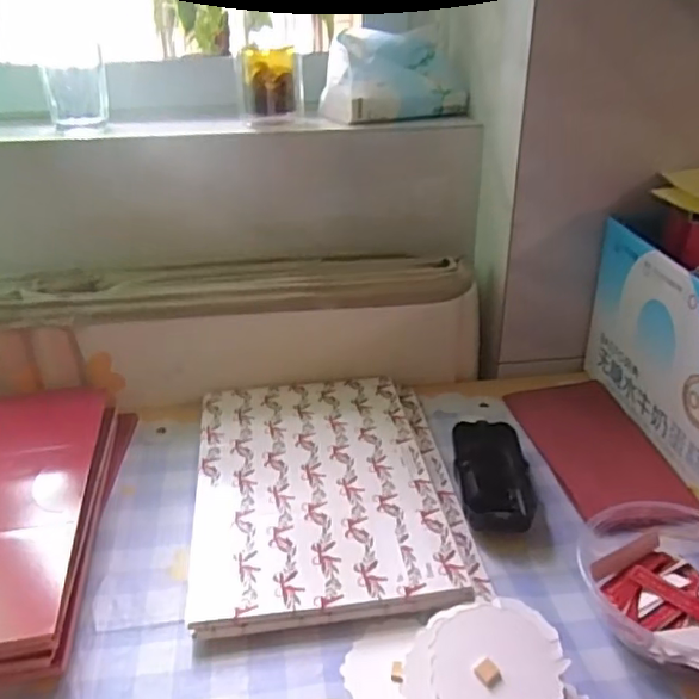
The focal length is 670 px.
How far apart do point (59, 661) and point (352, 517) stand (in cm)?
20.1

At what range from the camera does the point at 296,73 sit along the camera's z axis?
64.4 cm

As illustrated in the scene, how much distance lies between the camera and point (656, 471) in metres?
0.529

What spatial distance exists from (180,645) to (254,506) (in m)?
0.111

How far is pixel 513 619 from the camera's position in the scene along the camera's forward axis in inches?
15.06

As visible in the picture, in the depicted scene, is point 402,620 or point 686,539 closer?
point 402,620

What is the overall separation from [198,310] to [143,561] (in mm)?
217

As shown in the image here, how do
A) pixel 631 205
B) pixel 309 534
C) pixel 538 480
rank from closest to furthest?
1. pixel 309 534
2. pixel 538 480
3. pixel 631 205

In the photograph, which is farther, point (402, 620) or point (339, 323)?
point (339, 323)

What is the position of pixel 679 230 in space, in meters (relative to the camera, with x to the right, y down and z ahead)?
(0.262, -0.094, 0.533)

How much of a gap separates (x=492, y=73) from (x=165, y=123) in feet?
1.056

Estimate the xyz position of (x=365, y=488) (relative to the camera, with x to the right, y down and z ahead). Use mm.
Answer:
(12, 104, 502)

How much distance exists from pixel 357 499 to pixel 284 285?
0.217 m

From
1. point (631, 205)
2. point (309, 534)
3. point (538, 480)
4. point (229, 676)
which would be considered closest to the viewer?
point (229, 676)

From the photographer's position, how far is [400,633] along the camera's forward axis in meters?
0.405

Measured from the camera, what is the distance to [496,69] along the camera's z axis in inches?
23.81

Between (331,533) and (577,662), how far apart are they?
171 mm

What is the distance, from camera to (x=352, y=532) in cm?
46.2

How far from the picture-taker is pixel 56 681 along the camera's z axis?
1.249 ft

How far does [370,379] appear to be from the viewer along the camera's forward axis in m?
0.638

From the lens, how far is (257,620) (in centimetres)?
40.1

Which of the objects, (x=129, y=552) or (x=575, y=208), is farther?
(x=575, y=208)

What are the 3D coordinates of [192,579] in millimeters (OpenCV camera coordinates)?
(-101, 148, 432)
